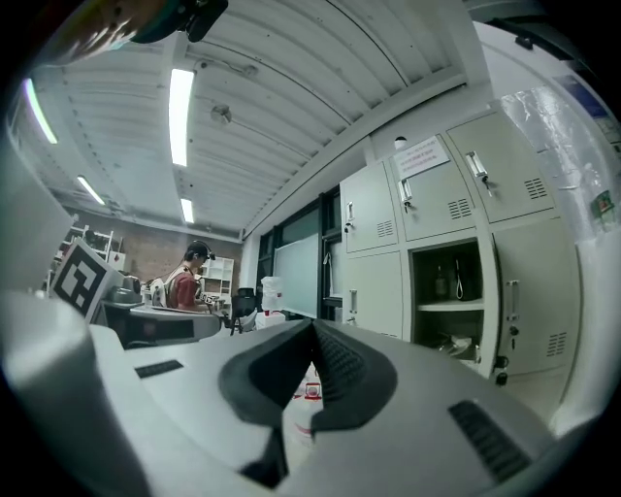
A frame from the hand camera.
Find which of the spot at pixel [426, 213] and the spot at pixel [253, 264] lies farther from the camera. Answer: the spot at pixel [253, 264]
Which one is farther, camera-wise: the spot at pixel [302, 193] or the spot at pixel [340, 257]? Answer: the spot at pixel [302, 193]
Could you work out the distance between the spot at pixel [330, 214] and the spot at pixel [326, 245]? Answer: roughly 1.7 ft
